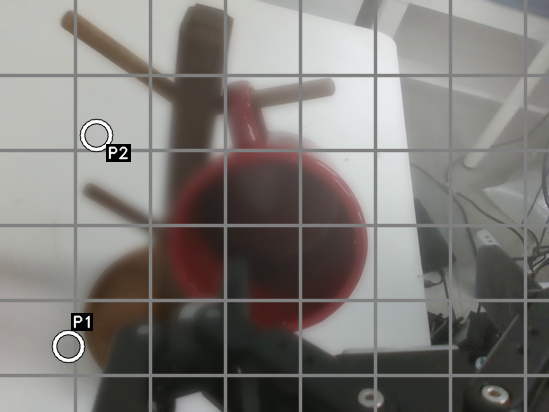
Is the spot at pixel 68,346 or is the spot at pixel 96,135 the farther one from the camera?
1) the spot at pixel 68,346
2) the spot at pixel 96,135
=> 2
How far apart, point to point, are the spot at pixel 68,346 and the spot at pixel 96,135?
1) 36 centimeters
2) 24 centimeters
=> 2
